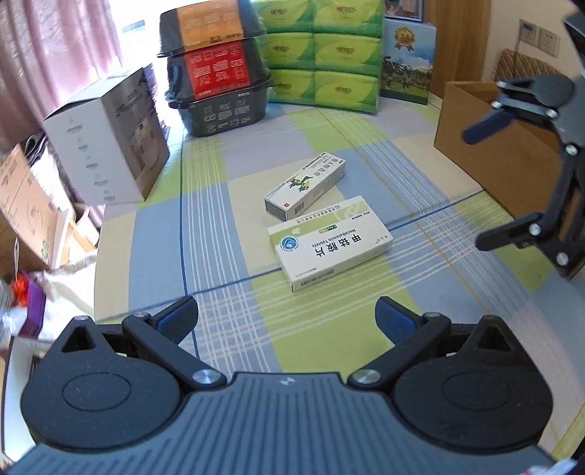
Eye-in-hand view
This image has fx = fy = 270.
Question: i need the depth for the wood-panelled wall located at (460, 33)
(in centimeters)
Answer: Somewhere near 57.8 centimeters.

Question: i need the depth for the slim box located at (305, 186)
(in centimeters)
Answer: Somewhere near 32.7 centimeters.

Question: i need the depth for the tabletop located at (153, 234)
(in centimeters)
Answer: Somewhere near 32.8 centimeters.

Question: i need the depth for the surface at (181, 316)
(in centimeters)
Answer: Somewhere near 11.8 centimeters.

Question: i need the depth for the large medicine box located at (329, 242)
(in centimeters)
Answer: Somewhere near 27.3 centimeters.

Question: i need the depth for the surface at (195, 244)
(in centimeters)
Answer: Somewhere near 31.4 centimeters.

